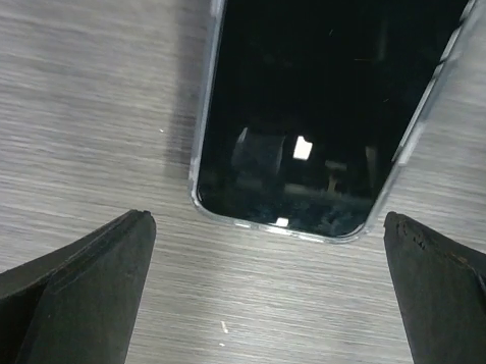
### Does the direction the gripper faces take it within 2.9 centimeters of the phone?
no

